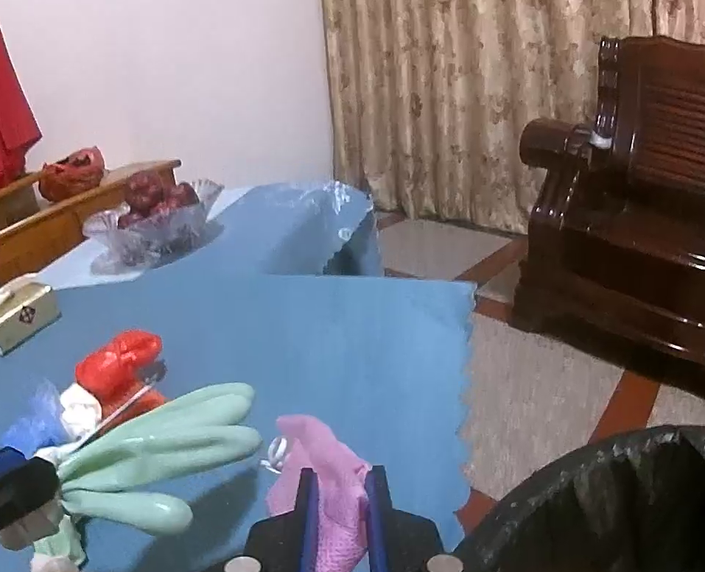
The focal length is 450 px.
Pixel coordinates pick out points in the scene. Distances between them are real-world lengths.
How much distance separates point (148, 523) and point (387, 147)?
2.44m

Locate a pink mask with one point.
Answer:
[322,488]

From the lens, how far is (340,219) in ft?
3.35

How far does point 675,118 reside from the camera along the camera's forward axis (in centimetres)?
124.3

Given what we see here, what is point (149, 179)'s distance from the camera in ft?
2.31

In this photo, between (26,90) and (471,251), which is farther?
(471,251)

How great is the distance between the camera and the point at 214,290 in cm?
55.5

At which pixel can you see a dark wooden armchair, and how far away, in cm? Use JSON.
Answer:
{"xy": [664, 231], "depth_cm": 110.2}

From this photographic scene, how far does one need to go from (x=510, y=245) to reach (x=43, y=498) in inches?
79.88

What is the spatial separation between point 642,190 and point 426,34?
49.83 inches

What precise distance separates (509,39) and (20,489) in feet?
7.24

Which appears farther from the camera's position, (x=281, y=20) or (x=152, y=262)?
(x=281, y=20)

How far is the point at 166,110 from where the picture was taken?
1813 mm

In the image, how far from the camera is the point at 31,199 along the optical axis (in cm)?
143.2

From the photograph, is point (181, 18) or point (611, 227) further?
point (181, 18)

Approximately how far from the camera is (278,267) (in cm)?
70.2

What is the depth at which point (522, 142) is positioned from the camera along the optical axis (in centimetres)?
112.8

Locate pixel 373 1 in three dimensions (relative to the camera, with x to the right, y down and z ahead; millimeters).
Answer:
(121, -1546, 2083)

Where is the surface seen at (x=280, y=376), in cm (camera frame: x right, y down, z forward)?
(-6.3, 7.8, 38.4)
